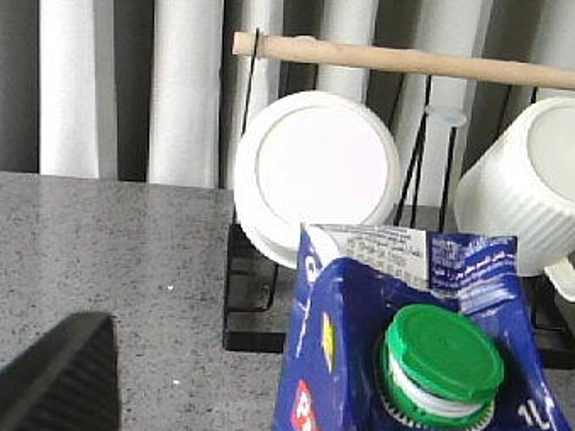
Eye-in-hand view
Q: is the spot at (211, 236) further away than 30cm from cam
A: yes
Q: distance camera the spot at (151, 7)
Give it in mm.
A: 683mm
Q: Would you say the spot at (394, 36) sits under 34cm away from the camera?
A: no
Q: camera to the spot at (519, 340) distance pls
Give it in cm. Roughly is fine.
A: 22cm
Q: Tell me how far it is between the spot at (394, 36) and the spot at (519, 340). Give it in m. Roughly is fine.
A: 0.49m
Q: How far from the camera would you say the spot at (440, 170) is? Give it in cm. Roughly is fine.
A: 69cm
